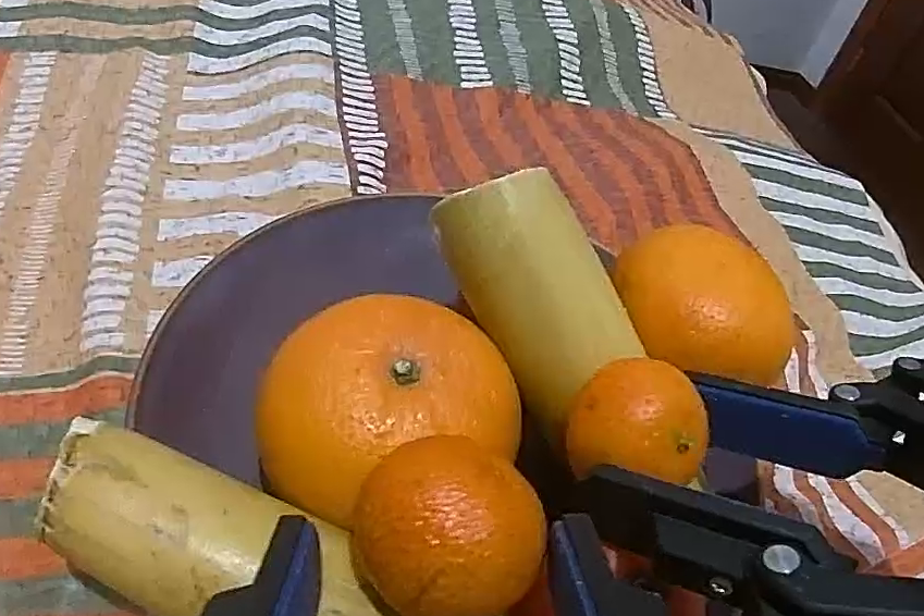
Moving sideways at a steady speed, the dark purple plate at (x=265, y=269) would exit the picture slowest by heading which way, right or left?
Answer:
right
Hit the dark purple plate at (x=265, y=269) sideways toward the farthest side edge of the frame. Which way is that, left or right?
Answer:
right
